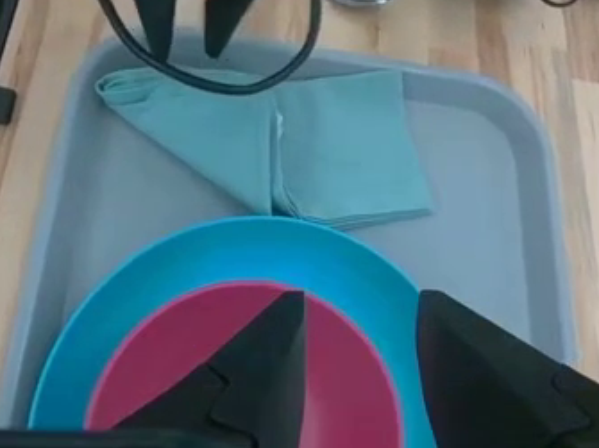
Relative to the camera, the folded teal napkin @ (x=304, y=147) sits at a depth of 0.42 metres.
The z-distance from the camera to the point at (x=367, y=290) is 0.38 metres.
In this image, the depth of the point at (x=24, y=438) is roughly 0.04 metres.
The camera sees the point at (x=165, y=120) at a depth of 0.40 metres.
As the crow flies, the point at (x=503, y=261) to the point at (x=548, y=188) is 0.07 metres.
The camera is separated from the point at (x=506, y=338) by 0.08 metres.
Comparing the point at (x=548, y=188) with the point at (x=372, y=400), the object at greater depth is the point at (x=548, y=188).
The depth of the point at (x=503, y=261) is 0.42 metres.
